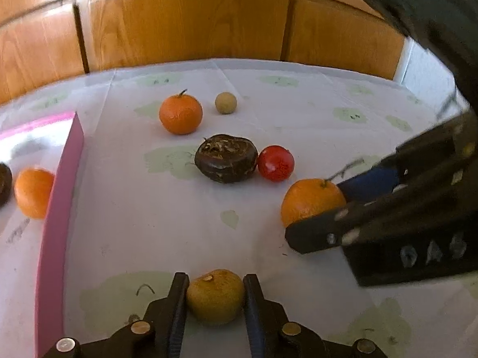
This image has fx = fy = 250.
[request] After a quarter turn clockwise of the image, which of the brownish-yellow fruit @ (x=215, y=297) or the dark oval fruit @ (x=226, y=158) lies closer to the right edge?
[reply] the dark oval fruit
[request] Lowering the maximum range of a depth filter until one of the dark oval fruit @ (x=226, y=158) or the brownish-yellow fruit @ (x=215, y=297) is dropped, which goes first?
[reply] the dark oval fruit
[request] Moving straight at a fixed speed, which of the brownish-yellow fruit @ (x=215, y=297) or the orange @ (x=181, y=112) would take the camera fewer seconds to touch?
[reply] the brownish-yellow fruit
